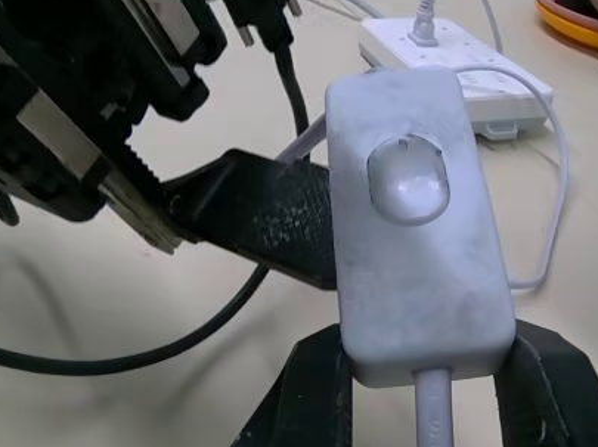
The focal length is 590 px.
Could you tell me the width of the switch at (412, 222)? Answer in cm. About 2.6 cm.
